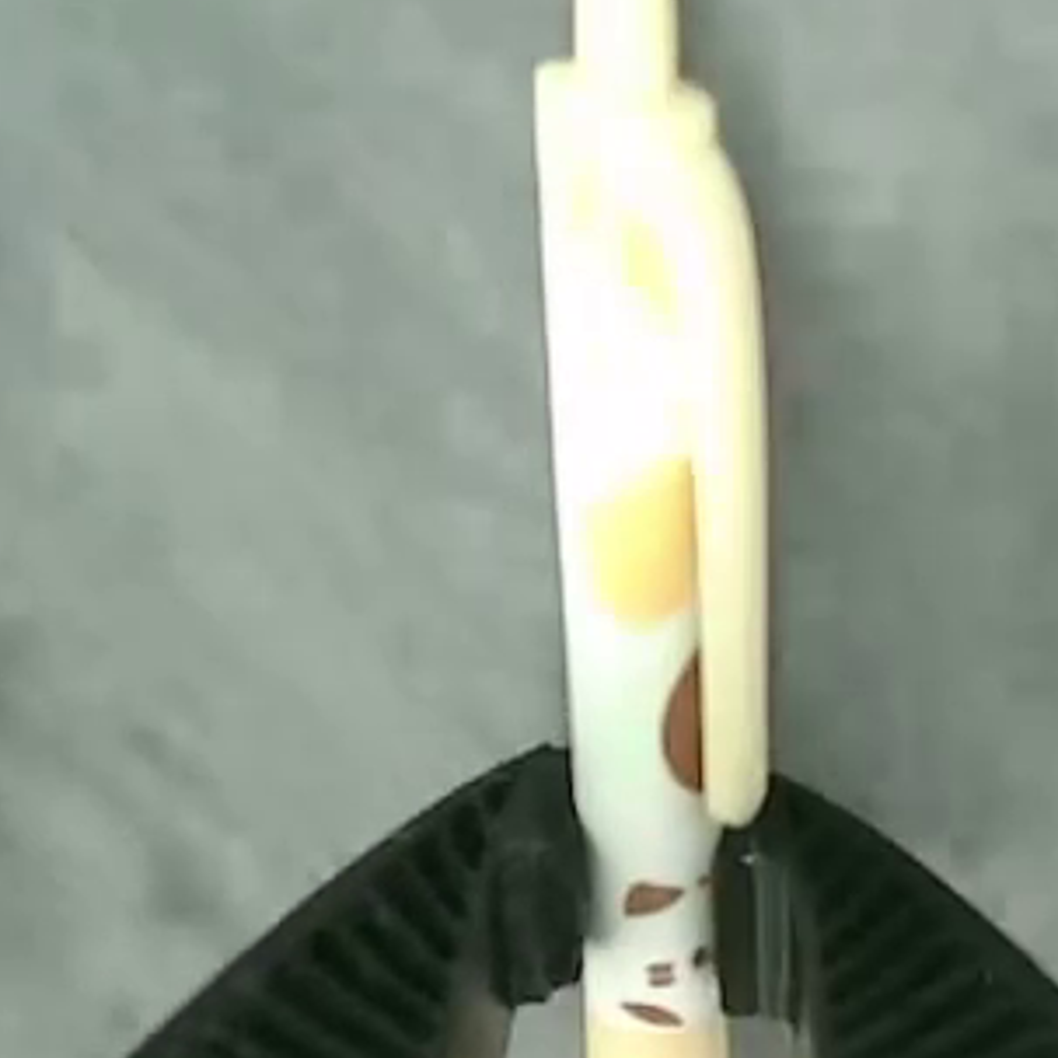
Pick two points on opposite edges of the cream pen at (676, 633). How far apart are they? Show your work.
Physical span: about 1.4 cm
Edges: (568, 640), (766, 629)
Apparent span = sqrt((766 - 568)^2 + (640 - 629)^2) = 198 px
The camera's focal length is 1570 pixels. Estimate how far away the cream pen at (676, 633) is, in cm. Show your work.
Distance from the camera = focal length * physical span / apparent span = 1570 * 1.4 / 198 = 11.1 cm
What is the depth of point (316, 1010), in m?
0.10
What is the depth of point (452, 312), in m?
0.11
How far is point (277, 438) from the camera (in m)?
0.11
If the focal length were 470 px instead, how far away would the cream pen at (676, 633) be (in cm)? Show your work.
Distance from the camera = focal length * physical span / apparent span = 470 * 1.4 / 198 = 3.3 cm
